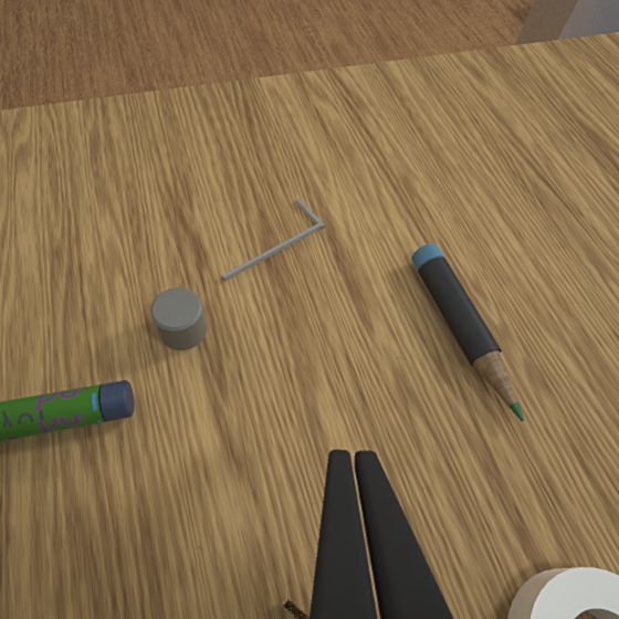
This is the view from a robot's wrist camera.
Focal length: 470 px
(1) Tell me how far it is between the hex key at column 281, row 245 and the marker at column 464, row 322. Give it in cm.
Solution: 11.1 centimeters
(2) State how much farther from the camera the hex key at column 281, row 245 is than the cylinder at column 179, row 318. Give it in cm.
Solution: 5.2 centimeters
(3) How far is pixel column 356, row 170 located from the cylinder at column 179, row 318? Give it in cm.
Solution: 16.4 centimeters
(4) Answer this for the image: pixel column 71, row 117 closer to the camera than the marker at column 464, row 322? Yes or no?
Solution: no
